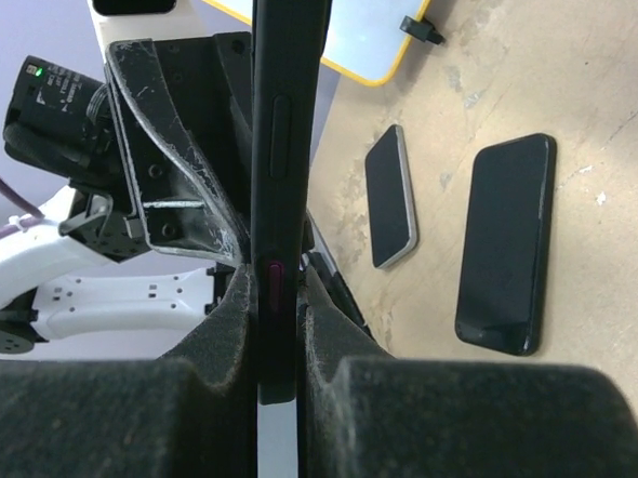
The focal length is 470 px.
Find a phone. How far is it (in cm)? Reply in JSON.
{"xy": [509, 212], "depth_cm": 32.1}
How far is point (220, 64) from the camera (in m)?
0.233
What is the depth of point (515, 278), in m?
0.307
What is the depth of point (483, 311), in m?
0.328
